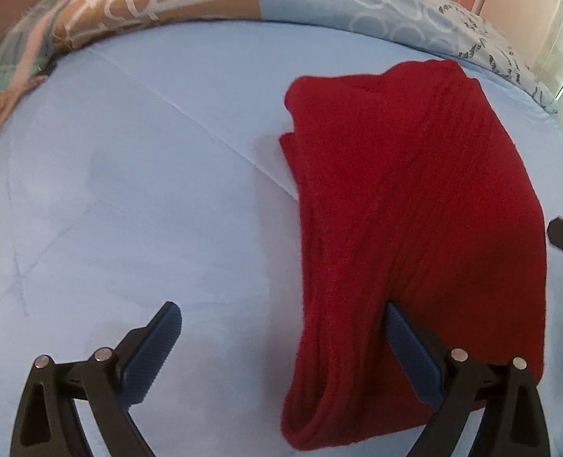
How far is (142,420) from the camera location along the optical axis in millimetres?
113

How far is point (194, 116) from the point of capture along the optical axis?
24.2 centimetres

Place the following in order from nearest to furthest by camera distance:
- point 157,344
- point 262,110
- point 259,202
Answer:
point 157,344 < point 259,202 < point 262,110

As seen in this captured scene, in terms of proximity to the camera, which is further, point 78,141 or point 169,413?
point 78,141

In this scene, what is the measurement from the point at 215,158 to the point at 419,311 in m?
0.198

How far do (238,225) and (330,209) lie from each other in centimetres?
8.6

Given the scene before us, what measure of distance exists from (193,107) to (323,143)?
0.188 meters

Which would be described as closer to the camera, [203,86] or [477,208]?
[477,208]

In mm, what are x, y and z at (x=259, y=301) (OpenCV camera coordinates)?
(-15, 49, 162)

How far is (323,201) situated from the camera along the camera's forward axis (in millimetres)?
126

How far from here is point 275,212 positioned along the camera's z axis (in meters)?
0.195

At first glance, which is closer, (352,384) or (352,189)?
(352,384)

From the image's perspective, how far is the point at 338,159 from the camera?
0.130 m

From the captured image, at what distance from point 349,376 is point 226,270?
4.28 inches

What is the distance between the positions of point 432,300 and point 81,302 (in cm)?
23.7

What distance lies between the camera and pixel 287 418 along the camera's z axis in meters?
0.100

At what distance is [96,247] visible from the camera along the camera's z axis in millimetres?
167

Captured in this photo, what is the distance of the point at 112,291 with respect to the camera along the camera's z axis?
15.3 centimetres

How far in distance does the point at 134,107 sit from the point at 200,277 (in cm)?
23.8

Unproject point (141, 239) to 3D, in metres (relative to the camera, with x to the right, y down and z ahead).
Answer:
(-0.109, 0.009, 0.175)

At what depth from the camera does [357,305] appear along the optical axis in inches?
4.01

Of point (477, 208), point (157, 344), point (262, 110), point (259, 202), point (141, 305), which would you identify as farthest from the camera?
point (262, 110)

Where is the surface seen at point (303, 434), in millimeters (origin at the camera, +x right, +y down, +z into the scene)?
(11, 99, 90)
